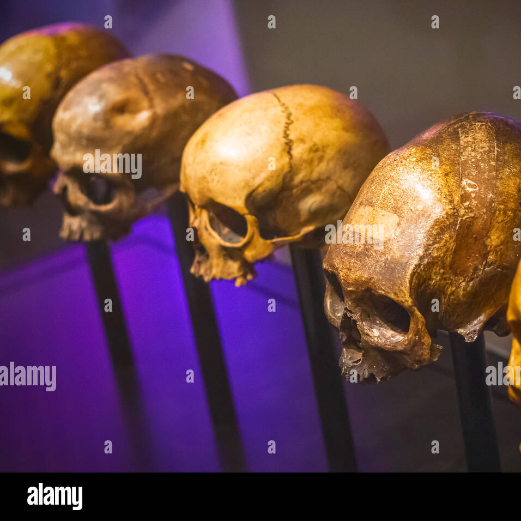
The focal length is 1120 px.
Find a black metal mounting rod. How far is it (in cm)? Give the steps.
Position in the image: (207, 344)
Edge pixels: (174, 195), (235, 470)
Apparent span = √((235 − 174)² + (470 − 195)²) = 282 px
Actual span ≈ 25.6 cm
Depth = focal length × actual span / apparent span = 1120 × 25.6 / 282 = 101.7 cm
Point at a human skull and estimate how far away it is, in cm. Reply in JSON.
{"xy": [436, 242], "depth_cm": 69.6}
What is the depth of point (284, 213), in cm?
83.3
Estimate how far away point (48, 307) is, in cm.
123.7
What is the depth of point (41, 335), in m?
1.163
